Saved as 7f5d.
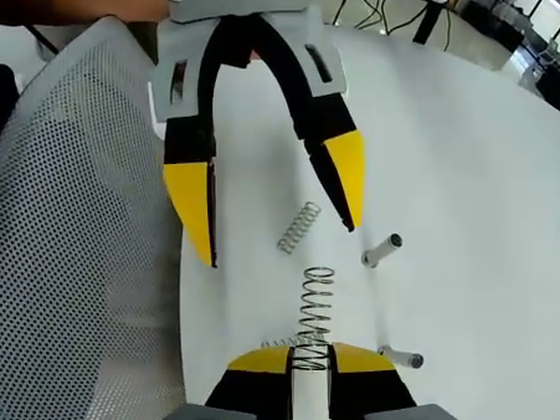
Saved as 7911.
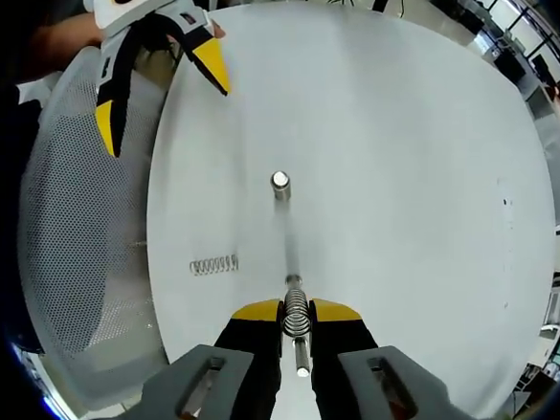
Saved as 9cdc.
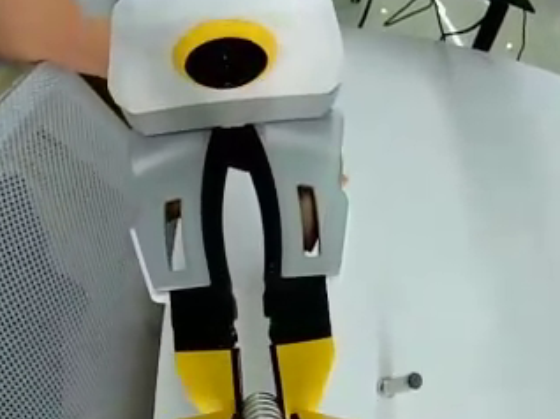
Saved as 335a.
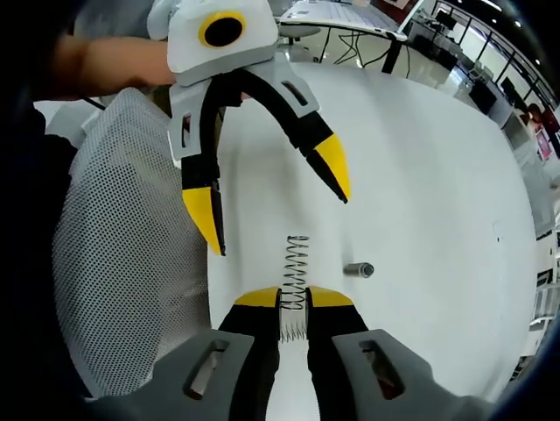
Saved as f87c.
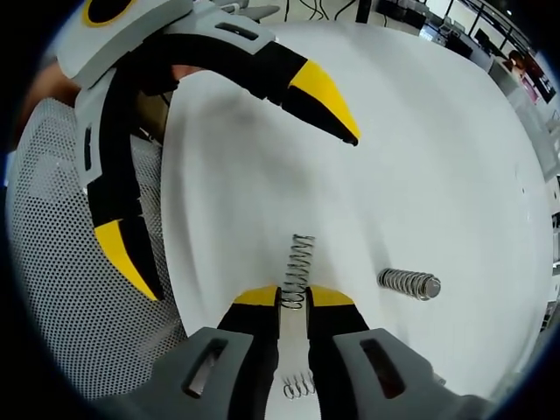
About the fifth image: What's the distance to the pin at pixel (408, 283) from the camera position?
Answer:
83 millimeters.
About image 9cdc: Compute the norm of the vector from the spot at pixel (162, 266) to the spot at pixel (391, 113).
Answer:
350 millimeters.
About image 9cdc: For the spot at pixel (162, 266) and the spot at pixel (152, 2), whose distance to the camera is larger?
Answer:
The spot at pixel (162, 266).
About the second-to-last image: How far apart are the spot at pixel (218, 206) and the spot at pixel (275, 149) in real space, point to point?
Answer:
174 millimeters.
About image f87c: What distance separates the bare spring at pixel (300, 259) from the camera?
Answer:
129 millimeters.
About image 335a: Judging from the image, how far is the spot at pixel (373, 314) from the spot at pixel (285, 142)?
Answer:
273 millimeters.
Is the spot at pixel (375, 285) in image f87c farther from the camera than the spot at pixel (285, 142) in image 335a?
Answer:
No.
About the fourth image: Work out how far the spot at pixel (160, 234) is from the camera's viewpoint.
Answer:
196 millimeters.
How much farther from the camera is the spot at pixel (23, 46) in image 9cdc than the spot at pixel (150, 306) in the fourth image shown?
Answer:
26 millimeters.
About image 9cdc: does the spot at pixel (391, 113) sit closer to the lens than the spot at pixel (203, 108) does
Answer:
No.
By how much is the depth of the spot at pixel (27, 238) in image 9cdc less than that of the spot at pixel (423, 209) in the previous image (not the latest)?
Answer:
34 millimeters.
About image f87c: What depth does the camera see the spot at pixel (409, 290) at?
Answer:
80 millimeters.
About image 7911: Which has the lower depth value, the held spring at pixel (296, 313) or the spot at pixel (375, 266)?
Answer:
The held spring at pixel (296, 313).
